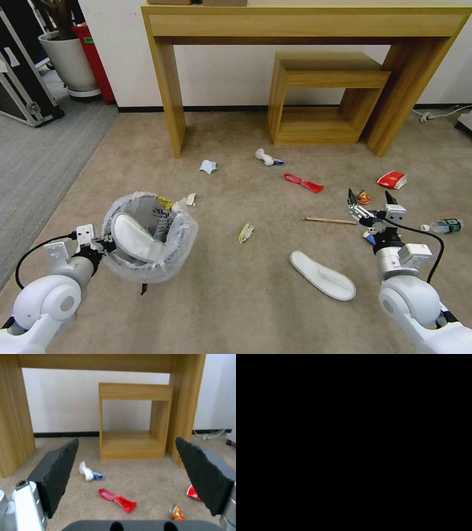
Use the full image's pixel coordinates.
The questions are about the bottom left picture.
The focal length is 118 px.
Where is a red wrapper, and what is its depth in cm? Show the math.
Position in the image: (117, 500)
Edge pixels: (98, 493), (134, 508)
Size in pixels = sqrt((134 - 98)^2 + (508 - 493)^2) = 39 px
Actual size ≈ 21.5 cm
Distance from the camera = focal length * actual size / size in pixels = 118 * 21.5 / 39 = 65.1 cm
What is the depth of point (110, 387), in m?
0.895
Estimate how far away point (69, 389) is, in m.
1.312
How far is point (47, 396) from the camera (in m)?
1.303
